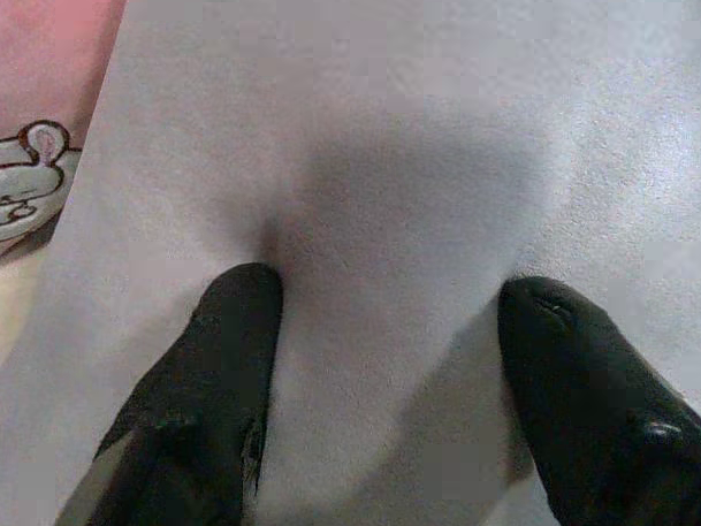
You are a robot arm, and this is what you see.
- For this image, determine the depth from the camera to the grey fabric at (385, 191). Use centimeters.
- I'd estimate 9.2 centimetres.
